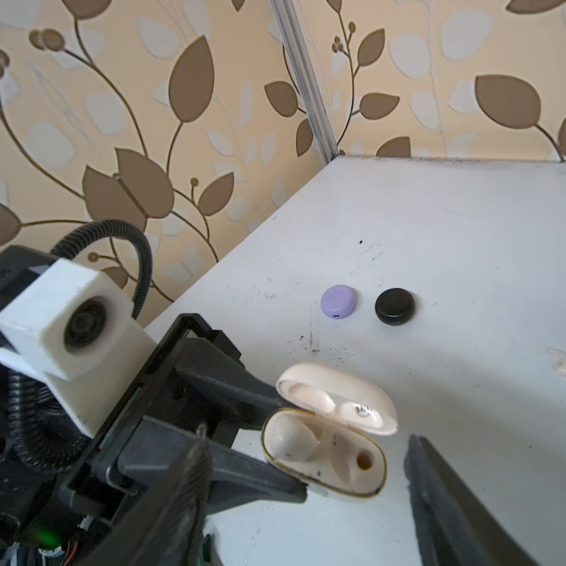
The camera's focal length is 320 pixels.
Q: fingertip offset to the bare socket located at x=363, y=459 in gripper frame?
a: left: 2.5cm, down: 3.7cm, forward: 2.4cm
b: left: 2.5cm, up: 3.7cm, forward: 2.4cm
c: right: 2.5cm, up: 3.7cm, forward: 2.4cm
d: right: 2.5cm, down: 3.7cm, forward: 2.4cm
d
